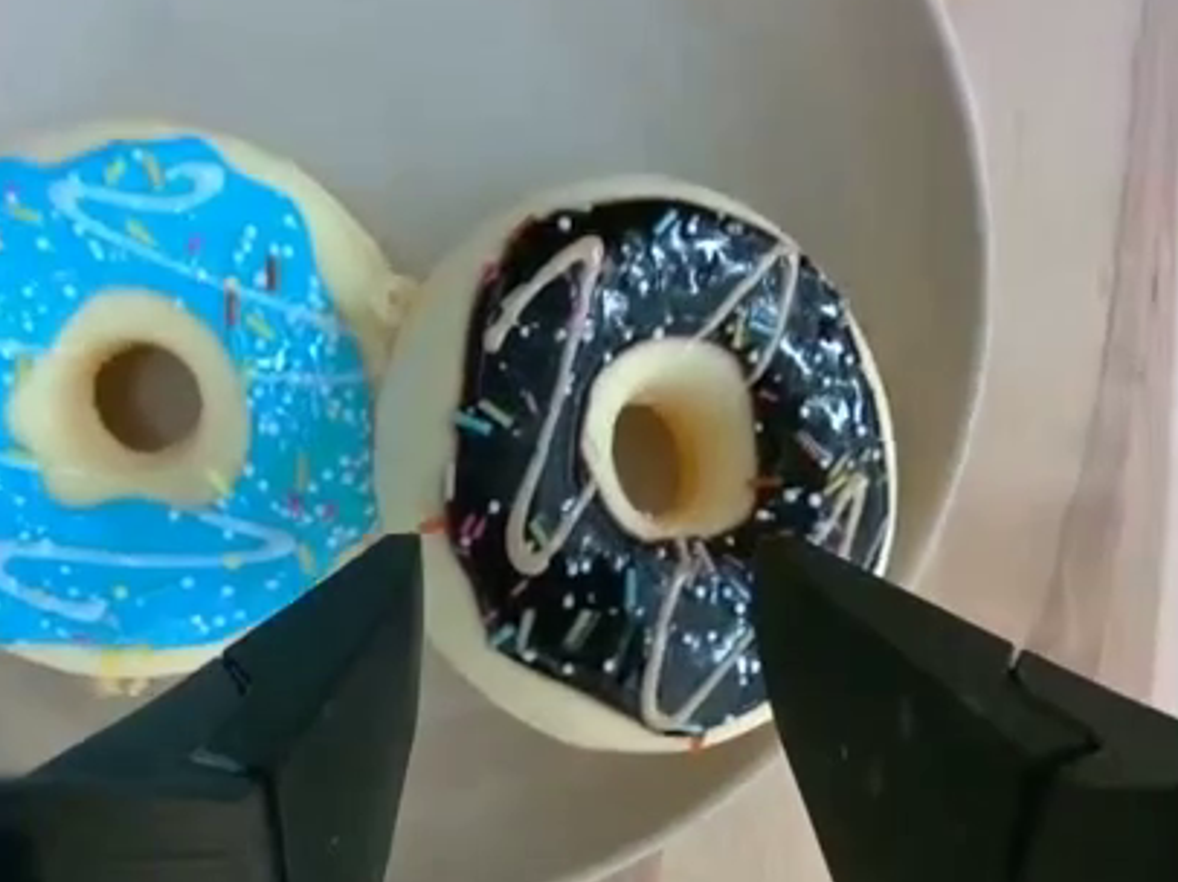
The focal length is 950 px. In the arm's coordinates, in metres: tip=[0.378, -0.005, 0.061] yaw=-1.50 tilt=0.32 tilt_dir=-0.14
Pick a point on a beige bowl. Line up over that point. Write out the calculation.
Beige bowl: pixel (471, 53)
Going straight down, the gripper lands at: (595, 570)
Error right in the image: about -0.016 m
Error up in the image: about 0.079 m
Image right, in the arm's axes = (cos(yaw), sin(yaw)) = (cos(-1.50), sin(-1.50)) = (0.071, -0.997)
Image up, in the arm's axes = (-sin(yaw), cos(yaw)) = (0.997, 0.071)
Move = error right * image right + error up * image up = -0.016 * (0.071, -0.997) + 0.079 * (0.997, 0.071) = (0.078, 0.022) m
Target = tip + move = (0.378, -0.005) + (0.078, 0.022) = (0.456, 0.017) m
Length of the move = sqrt(0.078^2 + 0.022^2) = 0.081 m
Already lined up (within 0.02 m)? 0.081 >= 0.02, so no
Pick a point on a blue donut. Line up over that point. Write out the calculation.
Blue donut: pixel (129, 573)
Going straight down, the gripper lands at: (595, 570)
Error right in the image: about -0.064 m
Error up in the image: about -0.003 m
Image right, in the arm's axes = (cos(yaw), sin(yaw)) = (cos(-1.50), sin(-1.50)) = (0.071, -0.997)
Image up, in the arm's axes = (-sin(yaw), cos(yaw)) = (0.997, 0.071)
Move = error right * image right + error up * image up = -0.064 * (0.071, -0.997) + (-0.003) * (0.997, 0.071) = (-0.008, 0.064) m
Target = tip + move = (0.378, -0.005) + (-0.008, 0.064) = (0.370, 0.059) m
Length of the move = sqrt((-0.008)^2 + 0.064^2) = 0.064 m
Already lined up (within 0.02 m)? 0.064 >= 0.02, so no
